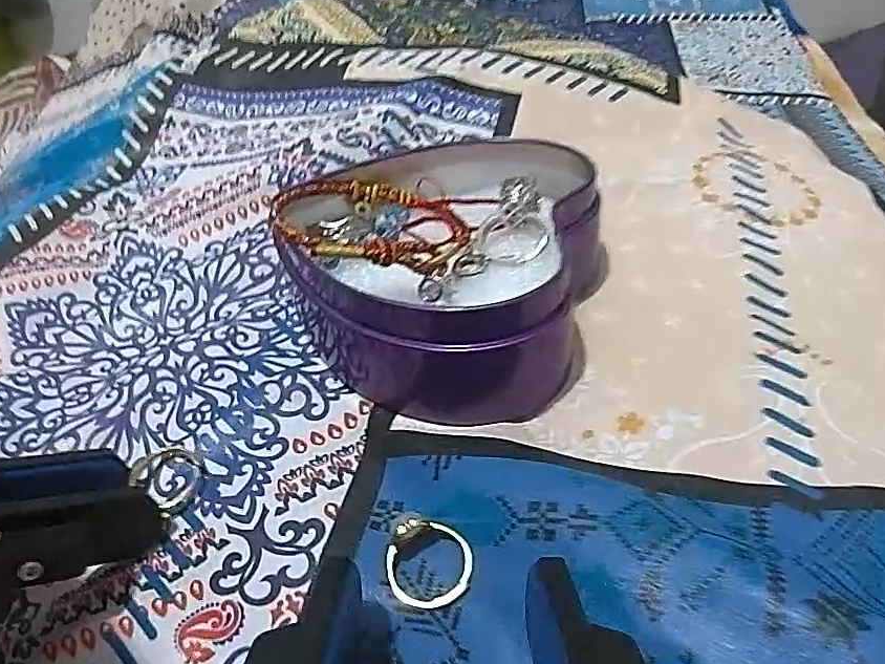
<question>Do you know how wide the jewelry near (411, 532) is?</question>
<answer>0.8 in</answer>
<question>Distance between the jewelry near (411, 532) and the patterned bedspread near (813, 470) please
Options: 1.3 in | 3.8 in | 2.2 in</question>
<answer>3.8 in</answer>
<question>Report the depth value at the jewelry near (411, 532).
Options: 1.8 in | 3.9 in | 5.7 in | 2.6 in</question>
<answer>5.7 in</answer>
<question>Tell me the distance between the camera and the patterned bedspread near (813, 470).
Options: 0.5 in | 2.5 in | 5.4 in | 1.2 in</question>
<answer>5.4 in</answer>
